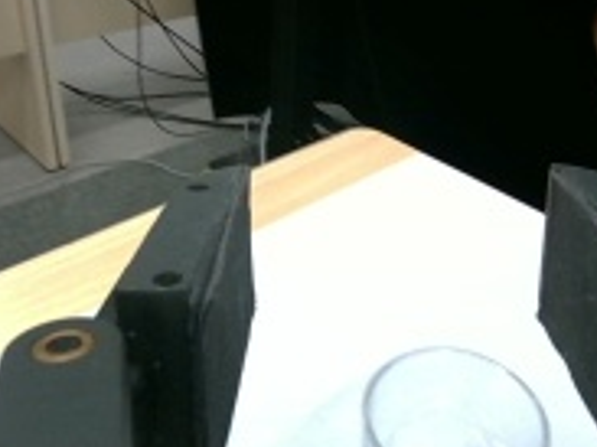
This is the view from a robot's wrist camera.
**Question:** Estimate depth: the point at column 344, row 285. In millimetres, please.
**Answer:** 477

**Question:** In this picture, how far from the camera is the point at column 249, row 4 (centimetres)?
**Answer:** 158.9

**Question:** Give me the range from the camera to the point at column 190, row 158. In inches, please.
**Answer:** 75.3

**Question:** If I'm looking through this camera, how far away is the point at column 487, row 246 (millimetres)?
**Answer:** 515

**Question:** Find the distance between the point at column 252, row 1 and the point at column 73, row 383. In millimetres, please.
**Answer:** 1609

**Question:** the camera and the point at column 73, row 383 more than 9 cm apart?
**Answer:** no

